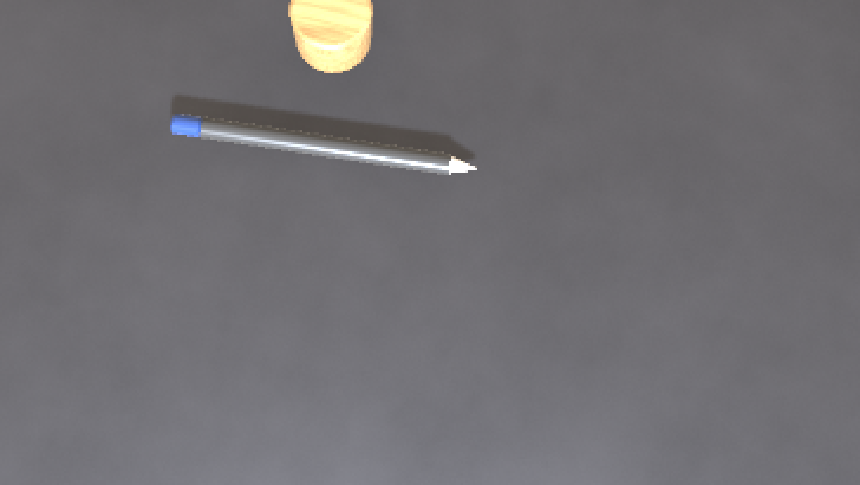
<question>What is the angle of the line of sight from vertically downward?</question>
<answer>Around 5°.</answer>
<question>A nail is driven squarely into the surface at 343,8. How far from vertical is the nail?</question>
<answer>Around 0°.</answer>
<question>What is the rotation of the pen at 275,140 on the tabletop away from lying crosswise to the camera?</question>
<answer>Around 8°.</answer>
